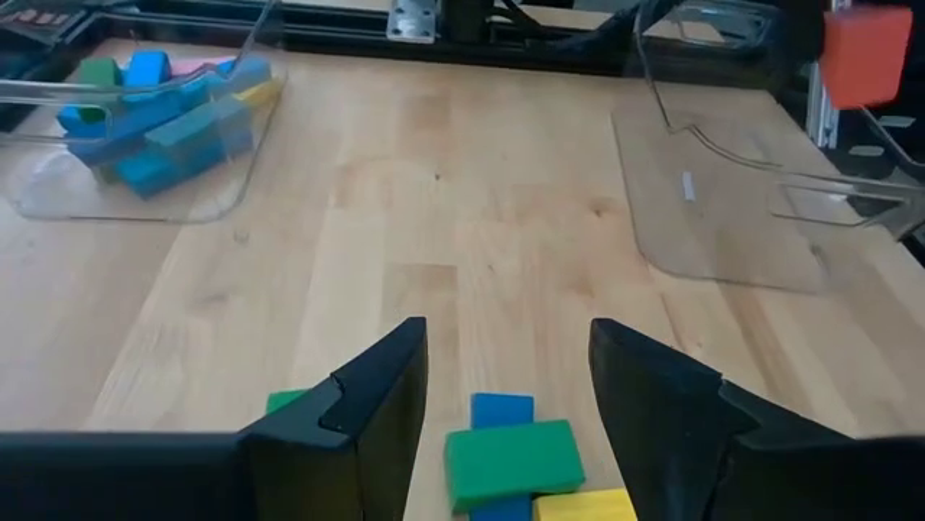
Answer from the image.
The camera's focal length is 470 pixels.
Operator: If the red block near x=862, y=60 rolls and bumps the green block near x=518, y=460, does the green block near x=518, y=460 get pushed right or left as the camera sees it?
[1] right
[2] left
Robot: 2
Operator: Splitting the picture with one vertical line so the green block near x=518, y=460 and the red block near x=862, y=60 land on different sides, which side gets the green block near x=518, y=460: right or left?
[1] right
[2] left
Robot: 2
